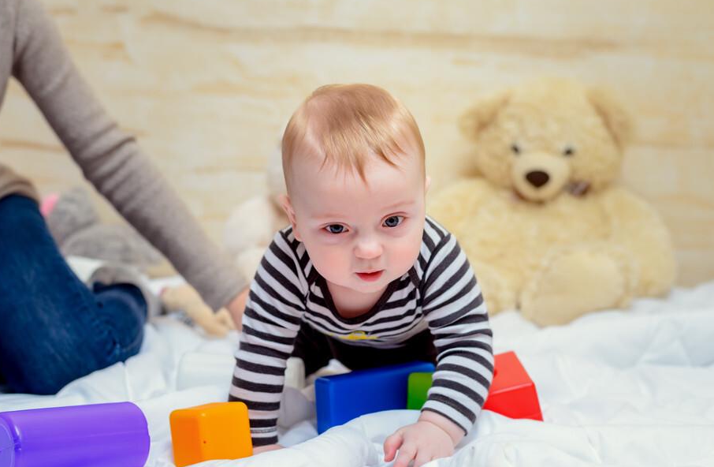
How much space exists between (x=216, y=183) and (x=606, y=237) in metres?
0.80

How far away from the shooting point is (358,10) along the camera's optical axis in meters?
1.53

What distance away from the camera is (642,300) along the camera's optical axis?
1.39 meters

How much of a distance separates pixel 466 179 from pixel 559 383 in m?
0.67

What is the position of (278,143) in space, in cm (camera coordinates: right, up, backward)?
(-15, 17, -140)

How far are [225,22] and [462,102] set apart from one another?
52 centimetres

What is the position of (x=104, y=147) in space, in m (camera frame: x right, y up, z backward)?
(-0.36, 0.12, -1.05)

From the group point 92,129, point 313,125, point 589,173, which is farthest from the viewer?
point 589,173

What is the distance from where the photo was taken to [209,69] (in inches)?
60.4

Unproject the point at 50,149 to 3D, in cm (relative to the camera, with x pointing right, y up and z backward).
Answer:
(-64, 18, -156)

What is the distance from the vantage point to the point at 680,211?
1.62m

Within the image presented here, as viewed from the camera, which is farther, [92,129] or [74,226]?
[74,226]

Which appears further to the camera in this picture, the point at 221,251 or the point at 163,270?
the point at 163,270

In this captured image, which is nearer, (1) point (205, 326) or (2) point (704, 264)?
(1) point (205, 326)

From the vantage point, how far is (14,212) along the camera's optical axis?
3.46 ft

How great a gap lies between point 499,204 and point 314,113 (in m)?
0.84

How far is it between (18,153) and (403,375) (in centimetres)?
107

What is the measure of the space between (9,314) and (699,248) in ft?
4.47

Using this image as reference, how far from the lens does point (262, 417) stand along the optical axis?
0.80 metres

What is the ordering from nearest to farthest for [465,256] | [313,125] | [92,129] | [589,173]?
[313,125] → [465,256] → [92,129] → [589,173]

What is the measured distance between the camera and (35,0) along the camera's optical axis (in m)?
1.02

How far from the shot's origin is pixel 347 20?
154cm

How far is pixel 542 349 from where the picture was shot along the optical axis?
110 centimetres
